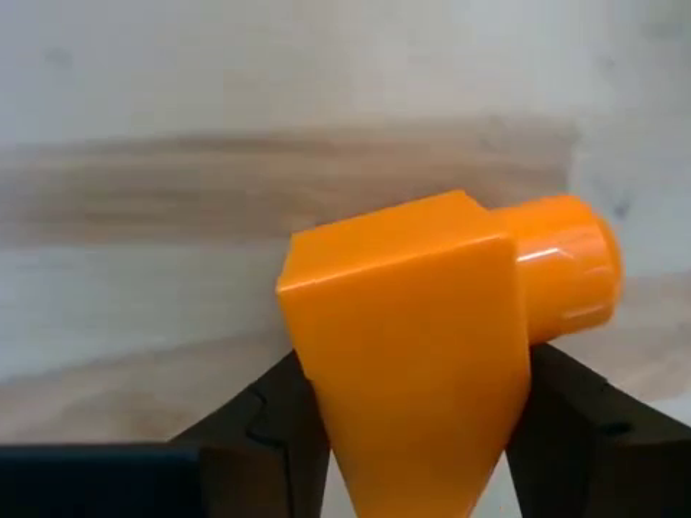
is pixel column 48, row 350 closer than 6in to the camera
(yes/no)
Yes.

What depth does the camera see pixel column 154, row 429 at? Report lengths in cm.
11.0cm.

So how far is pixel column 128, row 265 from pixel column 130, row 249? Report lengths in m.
0.003m.

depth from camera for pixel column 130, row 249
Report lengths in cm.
9.4cm.

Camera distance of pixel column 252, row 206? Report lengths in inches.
3.7in.

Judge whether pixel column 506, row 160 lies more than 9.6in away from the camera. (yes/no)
No.

